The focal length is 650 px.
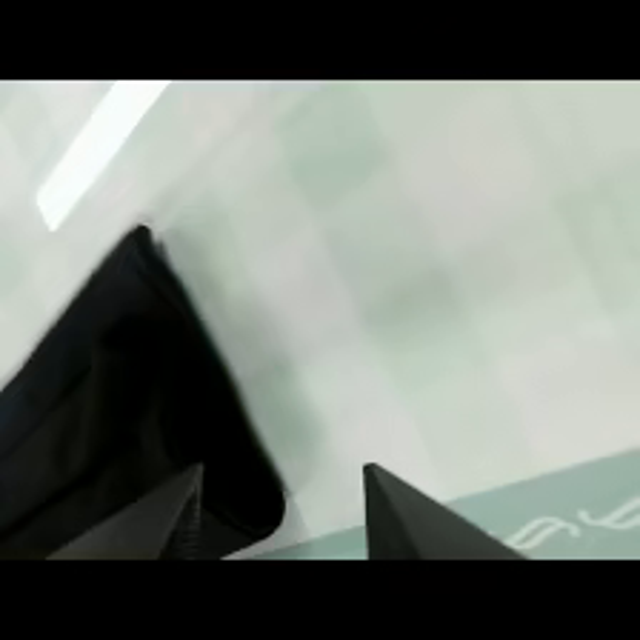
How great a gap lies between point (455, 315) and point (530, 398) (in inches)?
1.50

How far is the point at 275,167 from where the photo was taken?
0.269 metres

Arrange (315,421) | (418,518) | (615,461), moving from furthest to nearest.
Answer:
(315,421) → (615,461) → (418,518)

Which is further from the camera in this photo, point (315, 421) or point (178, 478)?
point (315, 421)

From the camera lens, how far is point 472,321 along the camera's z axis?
9.05 inches

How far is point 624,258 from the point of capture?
19.4 cm

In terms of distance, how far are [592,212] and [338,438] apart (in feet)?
0.444

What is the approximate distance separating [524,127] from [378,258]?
0.223 feet

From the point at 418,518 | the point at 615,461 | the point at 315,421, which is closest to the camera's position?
the point at 418,518

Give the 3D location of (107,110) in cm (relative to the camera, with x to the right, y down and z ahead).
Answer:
(-8.4, -12.1, 32.4)

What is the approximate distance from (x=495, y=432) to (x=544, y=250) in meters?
0.067

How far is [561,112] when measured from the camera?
19.6 centimetres

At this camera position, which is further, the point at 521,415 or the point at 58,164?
the point at 58,164

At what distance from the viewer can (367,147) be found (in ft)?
0.788

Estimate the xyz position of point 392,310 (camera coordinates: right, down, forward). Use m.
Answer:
(0.044, -0.017, 0.250)

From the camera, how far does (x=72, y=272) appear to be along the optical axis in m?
0.378

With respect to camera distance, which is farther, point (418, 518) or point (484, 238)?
point (484, 238)

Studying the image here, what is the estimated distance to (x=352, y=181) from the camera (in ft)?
0.813

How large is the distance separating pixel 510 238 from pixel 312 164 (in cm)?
8.4

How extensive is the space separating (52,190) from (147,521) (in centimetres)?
27.6

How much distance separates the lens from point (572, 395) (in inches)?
8.41

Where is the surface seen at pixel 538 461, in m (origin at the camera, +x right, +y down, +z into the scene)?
(0.090, 0.037, 0.227)

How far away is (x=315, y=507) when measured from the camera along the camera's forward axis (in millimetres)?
303
